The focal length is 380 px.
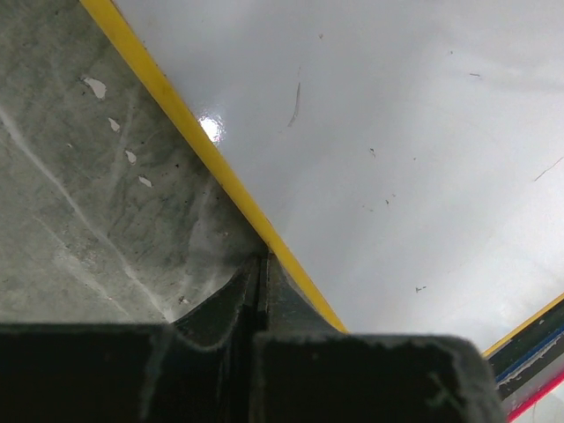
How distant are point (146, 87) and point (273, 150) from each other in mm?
44

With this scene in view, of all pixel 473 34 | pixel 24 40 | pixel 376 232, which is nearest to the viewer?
pixel 24 40

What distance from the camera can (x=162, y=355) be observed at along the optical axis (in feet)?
0.109

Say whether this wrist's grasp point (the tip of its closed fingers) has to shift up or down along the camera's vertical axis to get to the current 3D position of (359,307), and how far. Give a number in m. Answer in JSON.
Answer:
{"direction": "down", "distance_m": 0.030}

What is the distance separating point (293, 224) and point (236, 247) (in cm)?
2.3

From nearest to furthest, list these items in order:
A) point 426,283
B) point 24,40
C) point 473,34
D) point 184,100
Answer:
point 24,40, point 184,100, point 473,34, point 426,283

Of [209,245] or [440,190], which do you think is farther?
[440,190]

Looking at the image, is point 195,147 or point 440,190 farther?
point 440,190

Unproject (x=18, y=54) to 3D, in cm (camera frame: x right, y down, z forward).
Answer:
(-6.2, -3.7, 8.7)

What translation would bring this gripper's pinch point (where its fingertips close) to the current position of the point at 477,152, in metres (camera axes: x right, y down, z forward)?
(0.094, -0.044, 0.019)

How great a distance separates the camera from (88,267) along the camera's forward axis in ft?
0.403

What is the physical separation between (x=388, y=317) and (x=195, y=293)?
0.378ft

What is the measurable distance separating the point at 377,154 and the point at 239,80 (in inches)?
2.46

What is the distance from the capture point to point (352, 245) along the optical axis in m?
0.167

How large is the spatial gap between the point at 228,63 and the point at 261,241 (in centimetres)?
6.8

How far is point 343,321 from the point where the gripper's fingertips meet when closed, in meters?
0.071

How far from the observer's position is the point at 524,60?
0.150 meters

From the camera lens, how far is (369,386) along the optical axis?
3.1 centimetres

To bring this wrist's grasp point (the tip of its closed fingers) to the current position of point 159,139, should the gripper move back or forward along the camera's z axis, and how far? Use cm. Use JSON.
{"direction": "back", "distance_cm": 3.8}

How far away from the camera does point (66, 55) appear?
0.300 feet

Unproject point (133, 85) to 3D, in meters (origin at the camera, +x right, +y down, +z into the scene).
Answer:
(-0.040, -0.034, 0.101)

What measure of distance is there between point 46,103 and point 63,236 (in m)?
0.040

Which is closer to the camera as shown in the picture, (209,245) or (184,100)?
(184,100)

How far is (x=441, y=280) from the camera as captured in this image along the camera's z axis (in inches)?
8.38

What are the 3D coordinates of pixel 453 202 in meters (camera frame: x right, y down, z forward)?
(0.081, -0.004, 0.180)

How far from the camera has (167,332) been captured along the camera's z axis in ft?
0.117

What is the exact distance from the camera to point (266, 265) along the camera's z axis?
12.3cm
